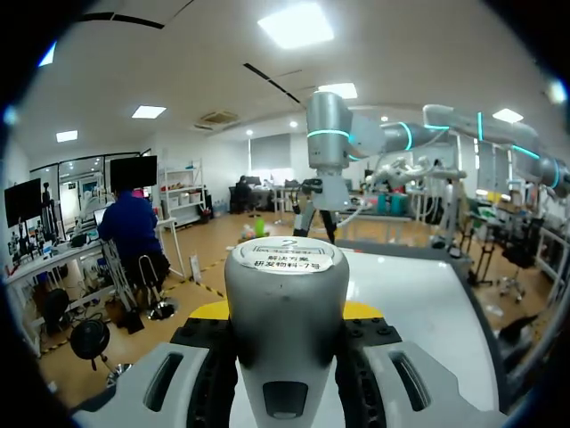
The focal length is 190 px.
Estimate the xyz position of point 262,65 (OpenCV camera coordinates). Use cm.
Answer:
(-36.7, -207.4, 186.9)

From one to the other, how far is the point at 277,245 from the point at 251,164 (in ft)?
19.960

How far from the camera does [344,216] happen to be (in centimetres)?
161.0

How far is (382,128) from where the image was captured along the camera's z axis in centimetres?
38.0

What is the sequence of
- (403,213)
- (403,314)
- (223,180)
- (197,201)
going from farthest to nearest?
1. (223,180)
2. (197,201)
3. (403,213)
4. (403,314)

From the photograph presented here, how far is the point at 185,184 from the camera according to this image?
4366mm

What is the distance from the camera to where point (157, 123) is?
3.033 m

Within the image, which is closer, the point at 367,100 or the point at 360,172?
the point at 367,100

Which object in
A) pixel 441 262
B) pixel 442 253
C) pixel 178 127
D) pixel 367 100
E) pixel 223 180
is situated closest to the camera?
pixel 441 262

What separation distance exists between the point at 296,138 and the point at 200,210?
11.116 feet

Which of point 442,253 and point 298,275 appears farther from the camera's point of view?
point 442,253

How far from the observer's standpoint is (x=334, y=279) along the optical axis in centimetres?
6.9

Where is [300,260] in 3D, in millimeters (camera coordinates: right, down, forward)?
(4, 16, 74)

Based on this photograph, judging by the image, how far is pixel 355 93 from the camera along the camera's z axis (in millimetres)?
2660

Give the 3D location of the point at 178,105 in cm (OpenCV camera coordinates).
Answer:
(-205.6, -213.0, 255.9)

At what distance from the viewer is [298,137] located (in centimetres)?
514.3

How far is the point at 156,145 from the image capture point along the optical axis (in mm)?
3549

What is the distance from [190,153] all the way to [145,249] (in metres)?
4.126

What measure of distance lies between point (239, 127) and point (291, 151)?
168.4cm

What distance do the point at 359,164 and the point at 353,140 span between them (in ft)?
15.807

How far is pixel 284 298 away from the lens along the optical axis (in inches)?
2.47

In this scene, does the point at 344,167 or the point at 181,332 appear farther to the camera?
the point at 344,167

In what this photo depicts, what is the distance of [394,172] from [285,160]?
428.5 cm
